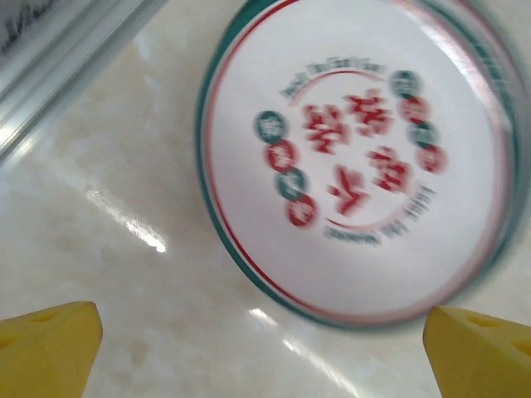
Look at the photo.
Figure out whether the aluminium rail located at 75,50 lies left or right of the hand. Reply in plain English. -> Left, no doubt.
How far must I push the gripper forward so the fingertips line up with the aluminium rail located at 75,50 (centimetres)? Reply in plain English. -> Something like 12.6 cm.
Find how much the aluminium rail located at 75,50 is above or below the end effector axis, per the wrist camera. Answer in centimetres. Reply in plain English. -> Looks like 6.9 cm up.
